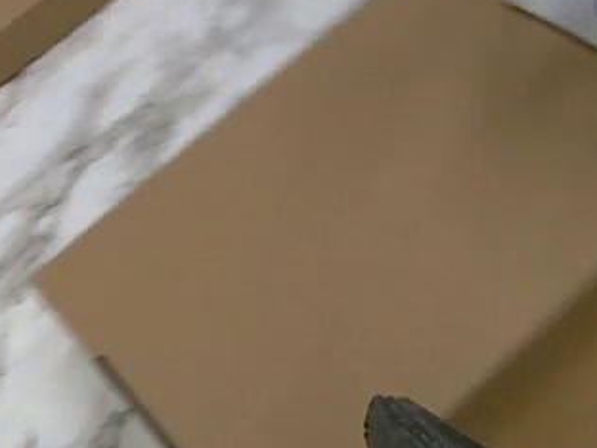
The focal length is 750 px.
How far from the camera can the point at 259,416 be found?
28.8cm

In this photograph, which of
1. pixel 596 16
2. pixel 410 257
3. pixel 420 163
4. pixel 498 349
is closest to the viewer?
pixel 498 349

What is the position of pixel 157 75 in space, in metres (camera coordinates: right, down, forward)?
(-0.091, -0.095, 0.491)

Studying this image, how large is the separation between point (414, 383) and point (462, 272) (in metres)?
0.050

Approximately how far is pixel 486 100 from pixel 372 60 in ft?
0.193

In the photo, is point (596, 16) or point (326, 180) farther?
point (596, 16)

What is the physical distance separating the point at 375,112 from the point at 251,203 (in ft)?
0.235

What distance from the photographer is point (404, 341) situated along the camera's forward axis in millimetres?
295

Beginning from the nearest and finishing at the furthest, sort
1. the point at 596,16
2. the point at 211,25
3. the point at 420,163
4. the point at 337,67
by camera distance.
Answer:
the point at 420,163 → the point at 337,67 → the point at 596,16 → the point at 211,25

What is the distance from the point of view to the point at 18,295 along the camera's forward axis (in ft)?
1.367

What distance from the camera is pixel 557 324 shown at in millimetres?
299

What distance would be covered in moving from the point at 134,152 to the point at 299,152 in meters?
0.145

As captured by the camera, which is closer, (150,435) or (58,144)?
(150,435)

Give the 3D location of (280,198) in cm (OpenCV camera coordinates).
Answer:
(-0.9, -1.1, 34.2)

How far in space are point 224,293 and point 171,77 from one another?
0.700ft

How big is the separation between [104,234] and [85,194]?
11.0 centimetres

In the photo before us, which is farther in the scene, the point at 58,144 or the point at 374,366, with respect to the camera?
the point at 58,144

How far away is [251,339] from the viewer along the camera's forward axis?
12.07 inches

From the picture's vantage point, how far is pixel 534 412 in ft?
1.064

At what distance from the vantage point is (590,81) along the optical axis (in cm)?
34.9

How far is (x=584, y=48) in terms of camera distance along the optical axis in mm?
360

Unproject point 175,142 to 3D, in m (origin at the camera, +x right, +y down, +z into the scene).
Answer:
(-0.075, -0.049, 0.458)

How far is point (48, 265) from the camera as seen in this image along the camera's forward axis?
343mm
